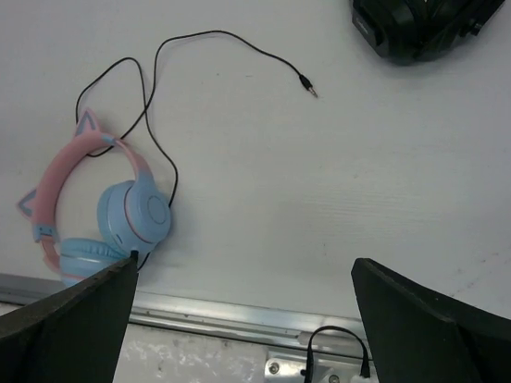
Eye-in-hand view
* **the cat ear at (88, 124) left/right of gripper:** left
* **required lateral move for the all-black headphones at (406, 27):** right
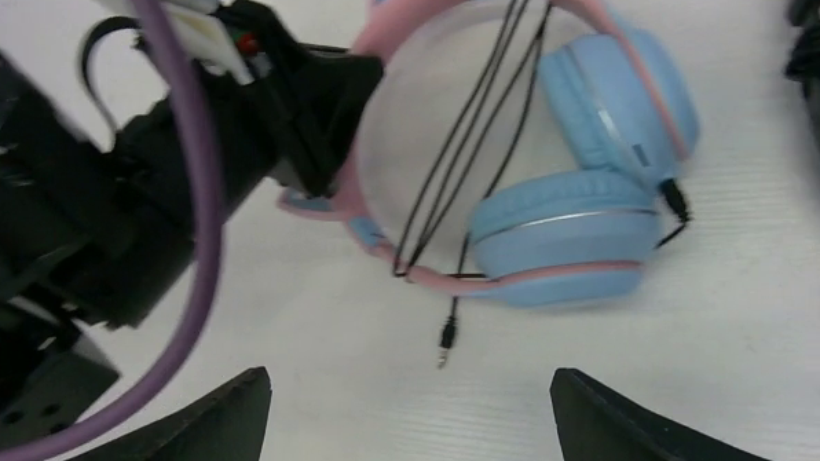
* **the headphones at (560, 238) left/right of gripper:** right
